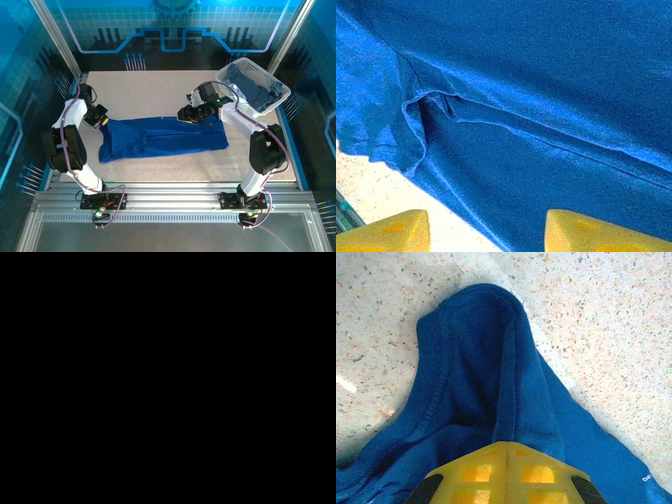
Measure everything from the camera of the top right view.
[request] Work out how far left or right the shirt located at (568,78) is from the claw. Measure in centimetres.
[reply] Right: 5.3 cm.
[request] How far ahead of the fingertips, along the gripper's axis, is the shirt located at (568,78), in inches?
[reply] 5.2 in.
